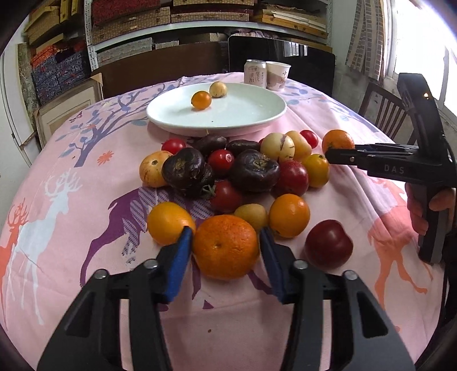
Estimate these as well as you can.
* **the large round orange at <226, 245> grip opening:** 0.04m.
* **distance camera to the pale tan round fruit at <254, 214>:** 0.14m.
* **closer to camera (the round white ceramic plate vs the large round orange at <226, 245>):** The large round orange.
